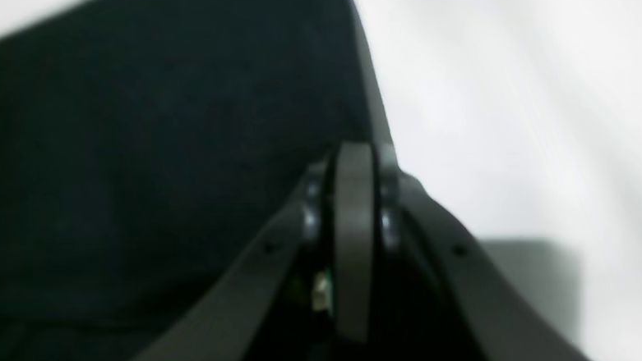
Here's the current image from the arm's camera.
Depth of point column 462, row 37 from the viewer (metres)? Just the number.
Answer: 0.143
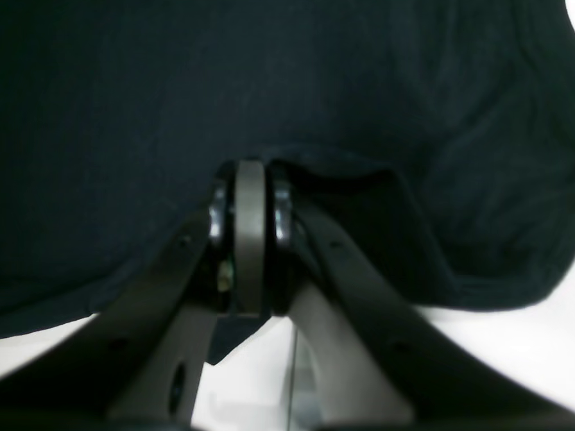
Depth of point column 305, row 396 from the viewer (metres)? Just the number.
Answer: 0.205
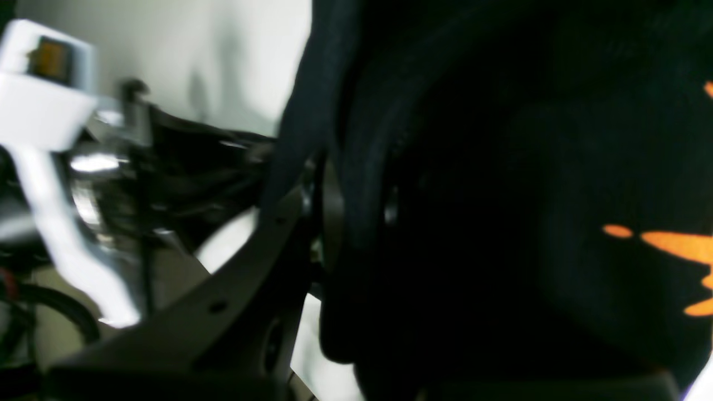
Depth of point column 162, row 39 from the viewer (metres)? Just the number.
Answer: 0.280
